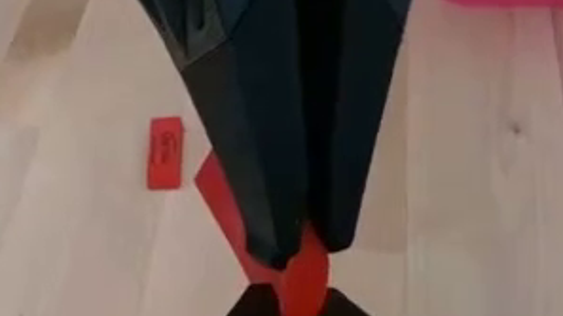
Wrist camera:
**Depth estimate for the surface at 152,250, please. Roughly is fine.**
Estimated at 35 centimeters.

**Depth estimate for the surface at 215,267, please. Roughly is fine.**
Estimated at 34 centimeters.

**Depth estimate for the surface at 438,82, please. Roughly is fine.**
Estimated at 41 centimeters.

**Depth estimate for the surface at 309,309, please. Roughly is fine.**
Estimated at 10 centimeters.

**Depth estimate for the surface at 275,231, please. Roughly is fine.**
Estimated at 10 centimeters.

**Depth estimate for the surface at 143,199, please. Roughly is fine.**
Estimated at 37 centimeters.

